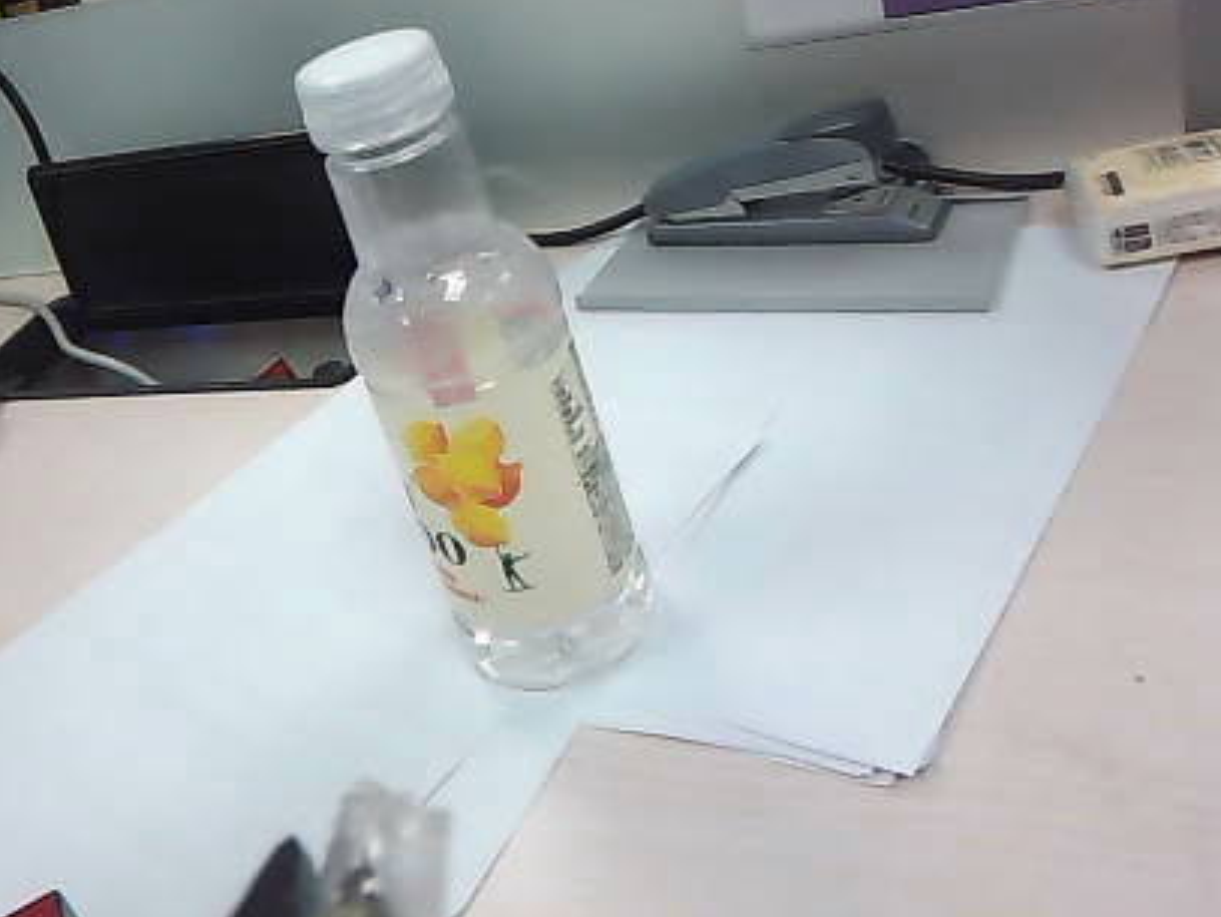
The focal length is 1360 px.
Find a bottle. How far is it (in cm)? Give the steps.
Pixel: (458, 323)
Edges: (362, 41), (574, 677)
Span in pixels = √((574 − 362)² + (677 − 41)²) = 670 px
True span ≈ 20.2 cm
Distance = focal length × true span ÷ span in pixels = 1360 × 20.2 ÷ 670 = 41.0 cm
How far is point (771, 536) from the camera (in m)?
0.456
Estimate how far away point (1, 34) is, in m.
0.790
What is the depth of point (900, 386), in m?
0.509
